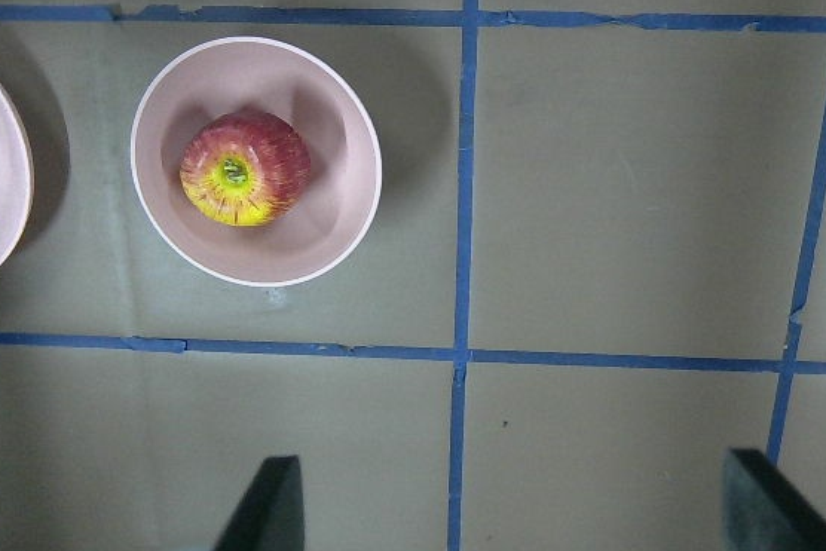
1. Where does the pink plate seen at (226, 75) sit relative to the end effector, in its frame, along all three axes? Round it.
6 inches left, then 5 inches up, then 11 inches forward
2. Along the gripper's pointing direction, how far is the fingertip plane from the red apple seen at (247, 164)? Round it.
Around 10 inches
3. Seen from my wrist camera, is the red apple seen at (247, 164) above or below my line, and how far? Round it.
3 inches up
4. Sideways adjustment for the red apple seen at (247, 164)? Round it.
5 inches left
